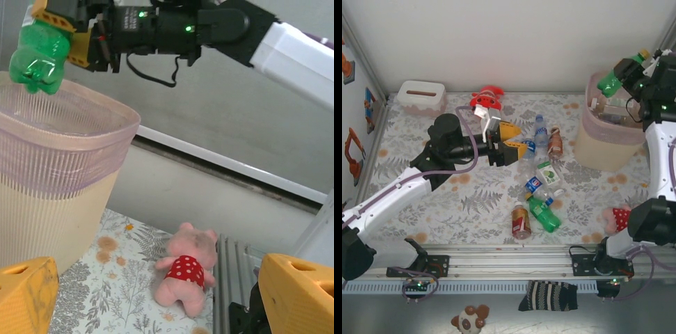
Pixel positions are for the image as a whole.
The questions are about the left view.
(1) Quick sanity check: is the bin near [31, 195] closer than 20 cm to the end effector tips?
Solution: No
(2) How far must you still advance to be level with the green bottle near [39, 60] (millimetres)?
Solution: 290 mm
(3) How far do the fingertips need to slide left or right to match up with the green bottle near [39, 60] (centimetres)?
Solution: 14.5 cm to the left
